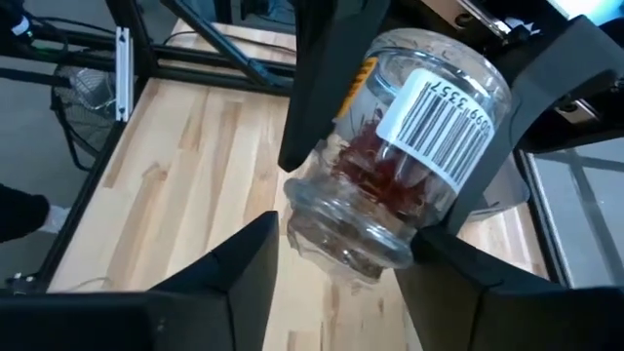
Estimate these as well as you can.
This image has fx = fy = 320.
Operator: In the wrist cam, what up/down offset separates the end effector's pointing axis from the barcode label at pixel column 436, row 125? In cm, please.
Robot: Up by 4.1 cm
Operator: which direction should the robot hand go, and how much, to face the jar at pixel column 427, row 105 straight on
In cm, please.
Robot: Right by 1.6 cm, up by 4.5 cm
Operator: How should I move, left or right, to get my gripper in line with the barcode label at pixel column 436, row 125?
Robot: Right
